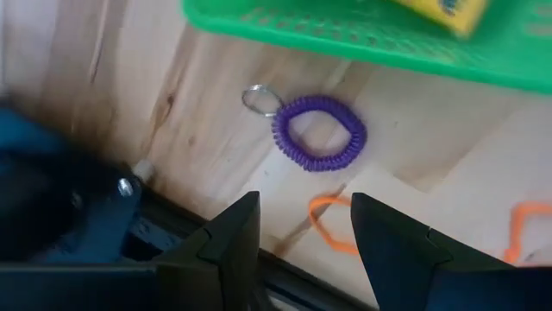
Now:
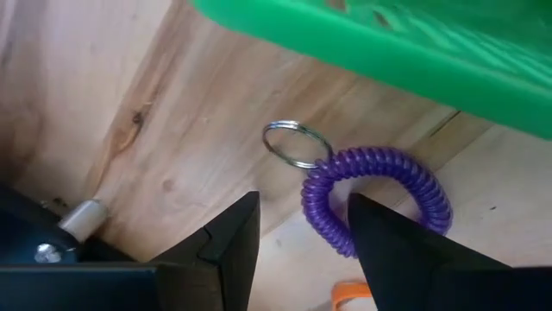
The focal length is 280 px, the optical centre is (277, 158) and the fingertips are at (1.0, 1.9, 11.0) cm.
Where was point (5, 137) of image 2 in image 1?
[93, 123]
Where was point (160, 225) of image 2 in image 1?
[189, 173]
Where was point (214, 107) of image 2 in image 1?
[213, 86]
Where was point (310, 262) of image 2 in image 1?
[290, 185]
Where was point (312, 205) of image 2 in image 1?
[279, 139]
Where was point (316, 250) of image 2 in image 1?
[292, 174]
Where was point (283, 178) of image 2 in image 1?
[260, 126]
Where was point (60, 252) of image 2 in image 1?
[133, 188]
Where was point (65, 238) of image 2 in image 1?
[134, 179]
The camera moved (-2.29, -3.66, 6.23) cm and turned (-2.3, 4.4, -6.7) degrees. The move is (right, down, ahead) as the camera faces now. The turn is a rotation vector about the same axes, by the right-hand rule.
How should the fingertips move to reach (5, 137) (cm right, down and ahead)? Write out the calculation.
Same point in image 1: (93, 123)
Lens distortion: small
With the camera's turn undone = (93, 123) rotated by (2.3, -4.4, 6.7) degrees = (65, 85)
Parallax in x = 65 − 5 = 60 px
Pixels from centre = 65 − 277 = -212 px
Depth = (focal length × move right − pixels from centre × move ahead) / parallax = (280 × (-2.29) − (-212) × 6.23) / 60 = (-641.2 − (-1320.76)) / 60 = 679.56 / 60 = 11.3 cm
Right of the camera = (x − centre x) × depth / focal length = (5 − 277) × 11.3 / 280 = -11.0 cm
Down from the camera = (y − centre y) × depth / focal length = (137 − 158) × 11.3 / 280 = -0.8 cm
From the fingertips = (right, down, depth) − fingertips = (-11.0, -0.8, 11.3) − (1.0, 1.9, 11.0) = (-12.0, -2.7, 0.3) cm
Between the fingers? no
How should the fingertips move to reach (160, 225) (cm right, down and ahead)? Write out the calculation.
Same point in image 1: (189, 173)
Lens distortion: small
With the camera's turn undone = (189, 173) rotated by (2.3, -4.4, 6.7) degrees = (164, 150)
Parallax in y = 150 − 225 = -75 px
Pixels from centre = 150 − 158 = -8 px
Depth = (focal length × move down − pixels from centre × move ahead) / parallax = (280 × (-3.66) − (-8) × 6.23) / (-75) = (-1024.8 − (-49.84)) / (-75) = -974.96 / (-75) = 13.0 cm
Right of the camera = (x − centre x) × depth / focal length = (160 − 277) × 13.0 / 280 = -5.4 cm
Down from the camera = (y − centre y) × depth / focal length = (225 − 158) × 13.0 / 280 = 3.1 cm
From the fingertips = (right, down, depth) − fingertips = (-5.4, 3.1, 13.0) − (1.0, 1.9, 11.0) = (-6.4, 1.2, 2.0) cm
Between the fingers? no
